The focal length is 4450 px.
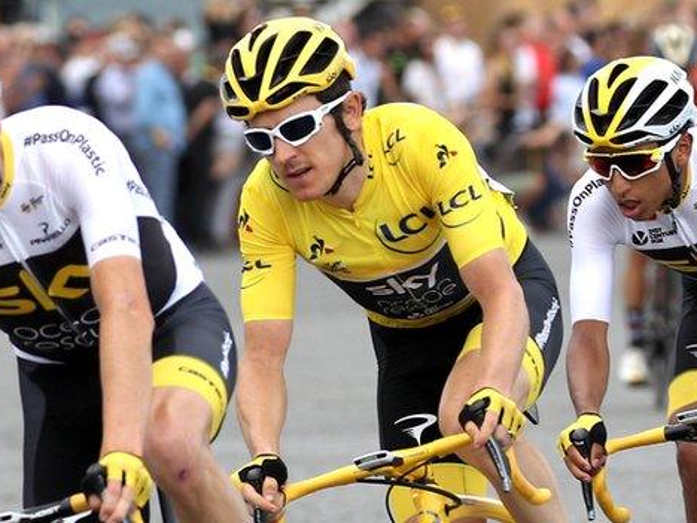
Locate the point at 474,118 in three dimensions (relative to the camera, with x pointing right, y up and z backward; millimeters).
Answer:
(1364, 1550, -48292)

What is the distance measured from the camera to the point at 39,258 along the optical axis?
45.6ft

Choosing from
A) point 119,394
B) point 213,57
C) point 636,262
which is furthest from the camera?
point 213,57

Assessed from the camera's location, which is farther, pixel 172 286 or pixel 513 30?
pixel 513 30

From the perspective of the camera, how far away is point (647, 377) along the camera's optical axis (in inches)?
1104

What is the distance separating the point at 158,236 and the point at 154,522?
22.4 ft

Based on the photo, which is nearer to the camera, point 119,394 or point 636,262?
point 119,394

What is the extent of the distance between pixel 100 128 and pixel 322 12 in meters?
41.1

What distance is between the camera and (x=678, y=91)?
14567mm

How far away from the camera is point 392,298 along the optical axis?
584 inches

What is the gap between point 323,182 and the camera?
13.8m

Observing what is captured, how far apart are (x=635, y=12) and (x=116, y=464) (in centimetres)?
4588

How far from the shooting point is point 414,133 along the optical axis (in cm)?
1429

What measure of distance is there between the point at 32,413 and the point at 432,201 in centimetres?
156

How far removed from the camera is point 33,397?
14741 mm

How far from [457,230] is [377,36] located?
107 feet

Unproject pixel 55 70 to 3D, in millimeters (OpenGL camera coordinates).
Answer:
(-2684, 1748, -40806)

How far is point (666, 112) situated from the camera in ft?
47.3

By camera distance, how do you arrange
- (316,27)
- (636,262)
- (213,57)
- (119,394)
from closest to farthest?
(119,394) → (316,27) → (636,262) → (213,57)

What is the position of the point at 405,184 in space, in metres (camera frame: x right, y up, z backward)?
(0.18, 0.25, -14.32)

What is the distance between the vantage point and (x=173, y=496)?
13.1 m

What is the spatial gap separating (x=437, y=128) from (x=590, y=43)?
3155 centimetres

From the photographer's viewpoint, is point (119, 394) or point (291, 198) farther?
point (291, 198)
